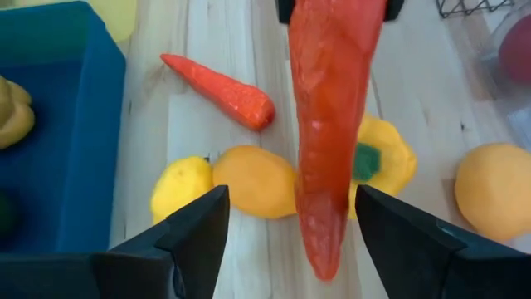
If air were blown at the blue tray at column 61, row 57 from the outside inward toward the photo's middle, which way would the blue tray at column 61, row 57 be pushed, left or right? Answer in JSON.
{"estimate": "right"}

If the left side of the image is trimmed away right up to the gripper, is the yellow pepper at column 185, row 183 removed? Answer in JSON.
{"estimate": "yes"}

